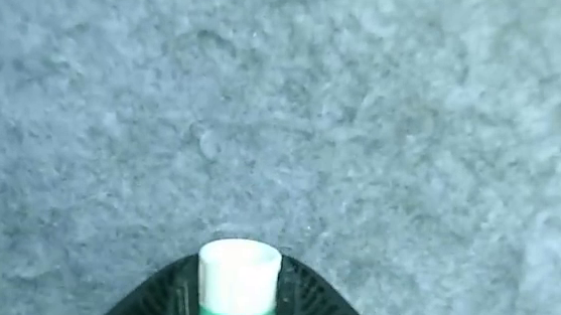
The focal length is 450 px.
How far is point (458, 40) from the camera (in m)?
0.108
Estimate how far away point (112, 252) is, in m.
0.125
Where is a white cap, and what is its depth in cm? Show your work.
Position in the image: (239, 280)
Edges: (199, 273), (276, 282)
Span in pixels = √((276 - 199)² + (282 - 273)²) = 78 px
Real span ≈ 1.9 cm
Distance from the camera = focal length × real span / span in pixels = 450 × 1.9 / 78 = 11.0 cm
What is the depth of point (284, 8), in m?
0.107
